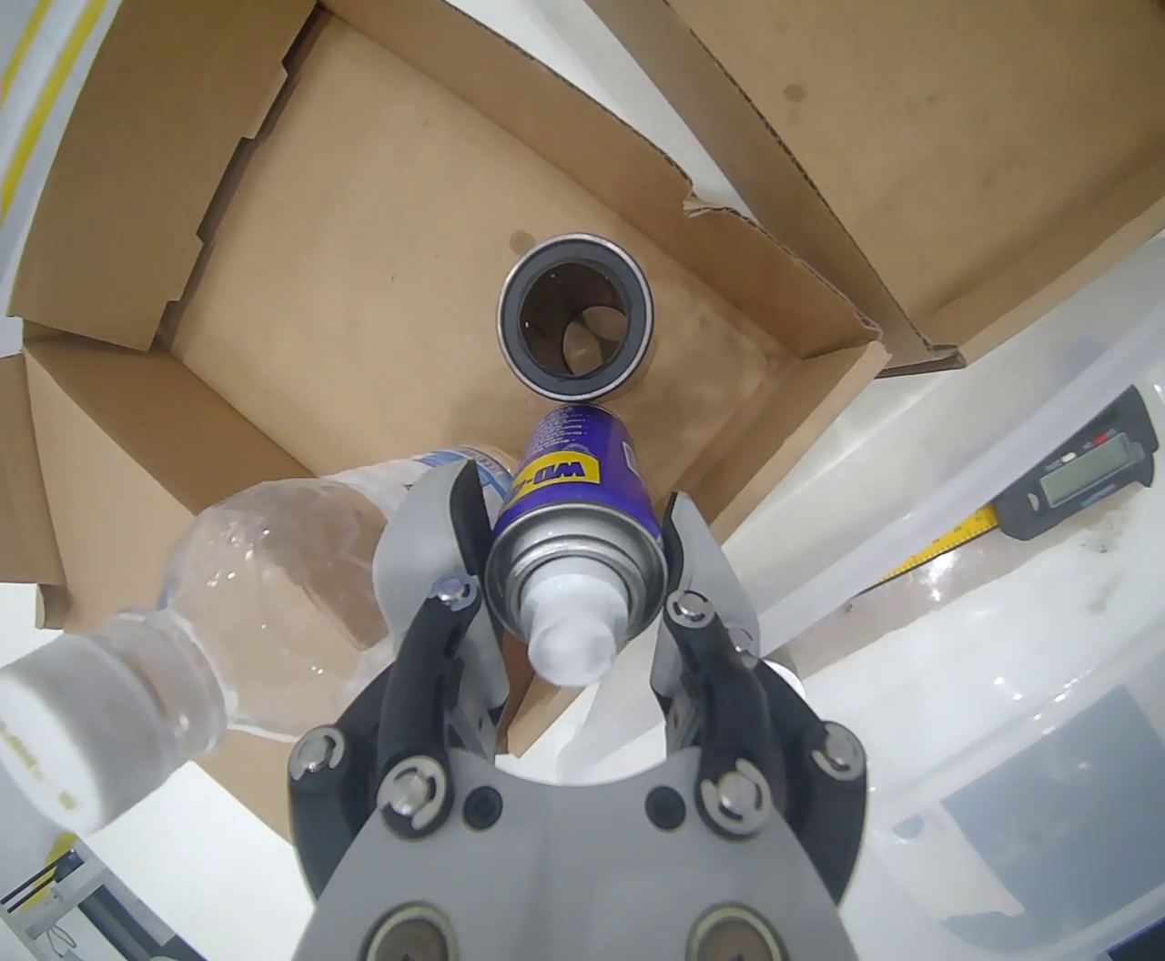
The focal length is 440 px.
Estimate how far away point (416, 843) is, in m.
0.056
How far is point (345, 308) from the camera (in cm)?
22.2
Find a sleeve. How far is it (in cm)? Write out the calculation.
Location: (642, 313)
Edge pixels: (574, 233), (574, 402)
Apparent span = 402 - 233 = 169 px
Actual span ≈ 5.2 cm
Depth = focal length × actual span / apparent span = 440 × 5.2 / 169 = 13.5 cm
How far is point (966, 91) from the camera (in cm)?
15.6
